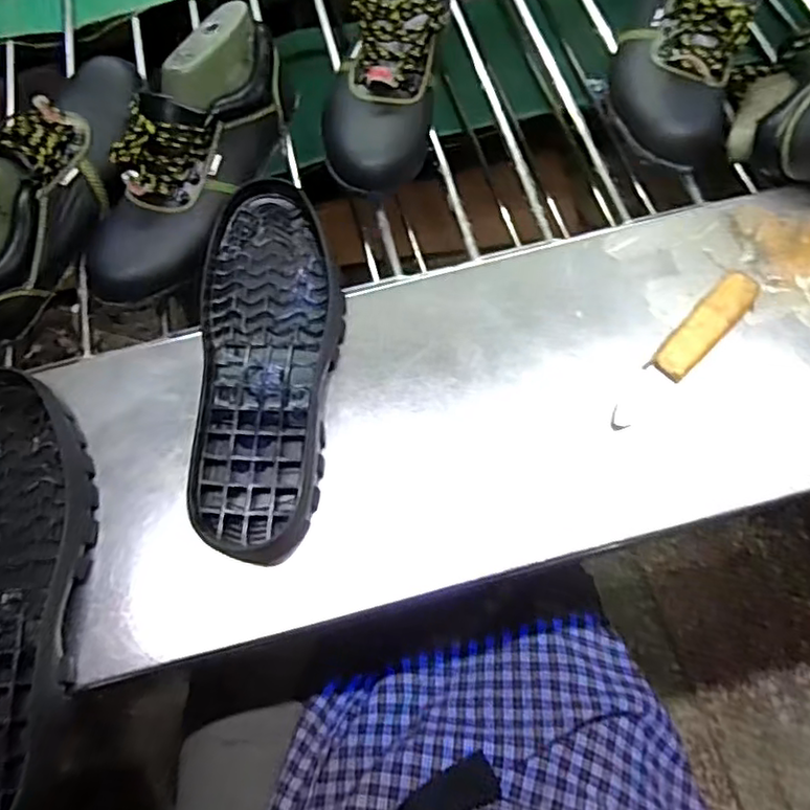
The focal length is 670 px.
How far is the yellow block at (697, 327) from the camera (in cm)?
51.0
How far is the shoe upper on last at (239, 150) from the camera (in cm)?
58.8
